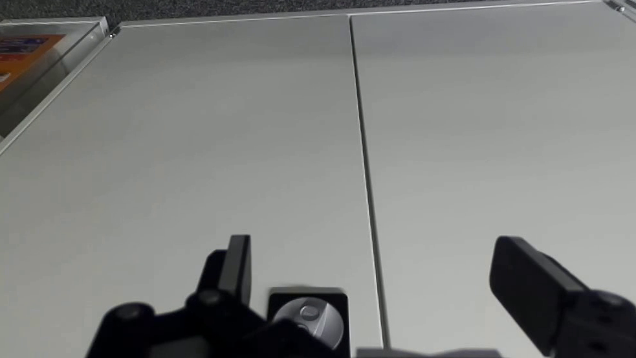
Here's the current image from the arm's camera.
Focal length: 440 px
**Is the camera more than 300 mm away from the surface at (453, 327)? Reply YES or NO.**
YES

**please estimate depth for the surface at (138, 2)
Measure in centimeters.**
Along the camera's viewing axis, the surface at (138, 2) is 119.2 cm out.

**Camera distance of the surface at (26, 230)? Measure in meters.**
The camera is separated from the surface at (26, 230) by 0.581 m.

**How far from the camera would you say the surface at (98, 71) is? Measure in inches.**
From the viewpoint of this photo, the surface at (98, 71) is 38.6 in away.

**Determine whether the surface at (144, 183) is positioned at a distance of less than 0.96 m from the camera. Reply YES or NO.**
YES

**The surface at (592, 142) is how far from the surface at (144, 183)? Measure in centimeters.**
The estimated distance from the surface at (592, 142) to the surface at (144, 183) is 66.9 cm.

